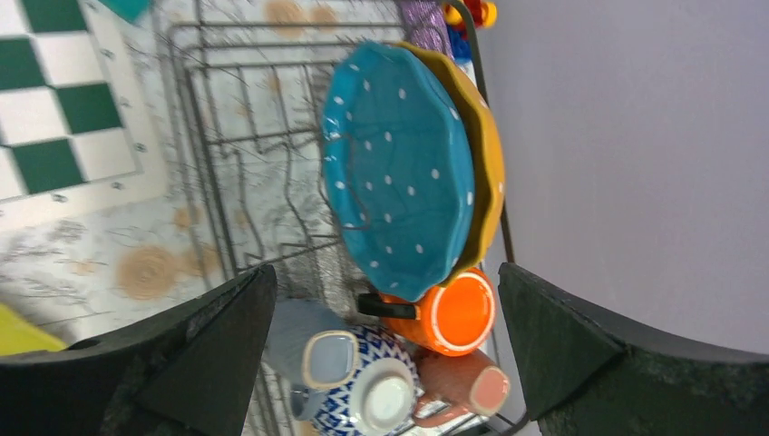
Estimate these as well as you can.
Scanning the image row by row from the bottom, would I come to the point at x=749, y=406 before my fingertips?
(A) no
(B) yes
B
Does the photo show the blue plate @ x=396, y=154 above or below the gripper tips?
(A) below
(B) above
B
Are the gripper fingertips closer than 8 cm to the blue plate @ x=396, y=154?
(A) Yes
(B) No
B
